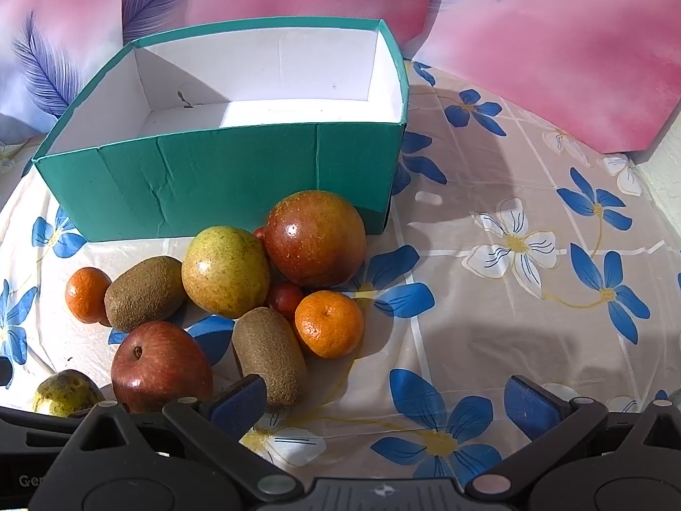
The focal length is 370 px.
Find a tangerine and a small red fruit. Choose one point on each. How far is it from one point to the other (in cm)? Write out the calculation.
Tangerine: at (329, 321), depth ~ 22.1 cm
Small red fruit: at (285, 294), depth ~ 23.9 cm
Offset in the image plane ~ 3.6 cm
Depth offset = 23.9 - 22.1 = 1.8 cm
Distance = sqrt(offset in the image plane**2 + depth offset**2) = sqrt(3.6**2 + 1.8**2) = 4.0 cm
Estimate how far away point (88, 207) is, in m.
0.216
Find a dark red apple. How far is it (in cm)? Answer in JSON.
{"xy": [160, 365], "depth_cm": 16.9}
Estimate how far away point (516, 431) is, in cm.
23.3
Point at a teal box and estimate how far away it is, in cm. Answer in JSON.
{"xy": [214, 151], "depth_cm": 19.9}
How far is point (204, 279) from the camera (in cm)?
20.8
